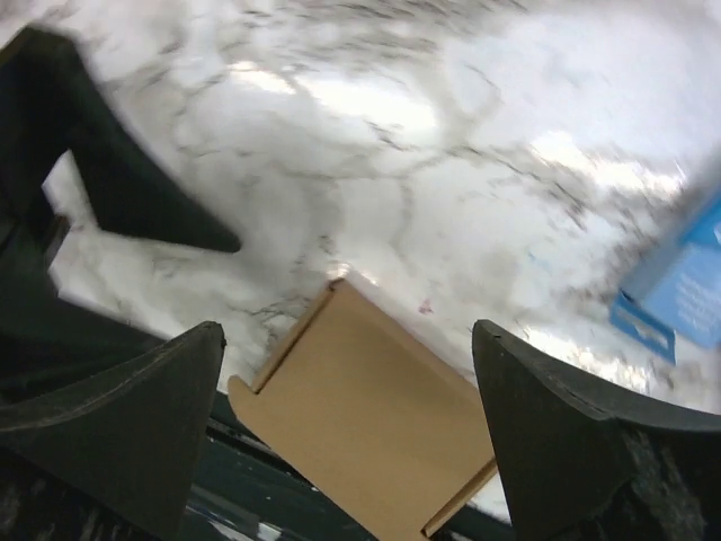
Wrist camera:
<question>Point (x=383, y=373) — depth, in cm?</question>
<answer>Estimated at 24.2 cm.</answer>
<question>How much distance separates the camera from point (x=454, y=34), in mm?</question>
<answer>227 mm.</answer>
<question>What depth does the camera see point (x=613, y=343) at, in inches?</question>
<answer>Depth: 9.3 in.</answer>
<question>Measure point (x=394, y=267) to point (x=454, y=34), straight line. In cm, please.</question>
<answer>About 12.7 cm.</answer>
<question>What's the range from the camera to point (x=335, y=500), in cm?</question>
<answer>Around 26.3 cm.</answer>
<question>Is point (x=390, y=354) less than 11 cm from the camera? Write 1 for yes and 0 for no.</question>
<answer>0</answer>
